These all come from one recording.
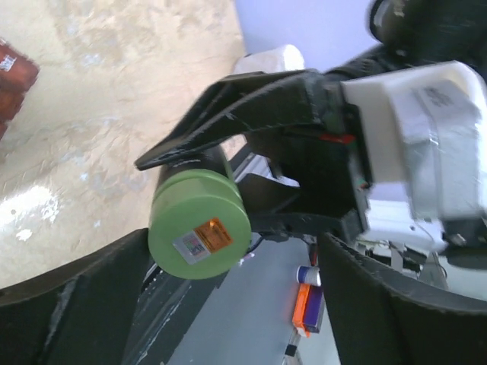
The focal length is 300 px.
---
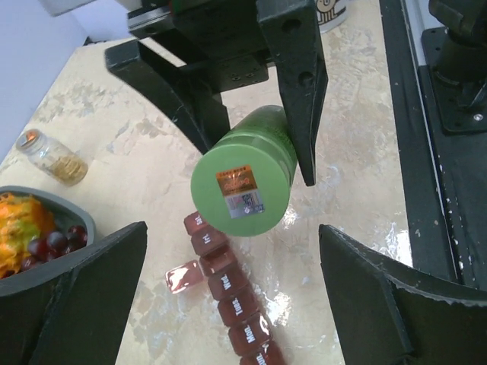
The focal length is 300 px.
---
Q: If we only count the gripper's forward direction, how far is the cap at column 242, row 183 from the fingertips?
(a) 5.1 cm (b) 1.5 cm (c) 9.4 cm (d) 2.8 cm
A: (b)
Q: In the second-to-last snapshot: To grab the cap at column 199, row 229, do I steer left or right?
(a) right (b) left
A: (b)
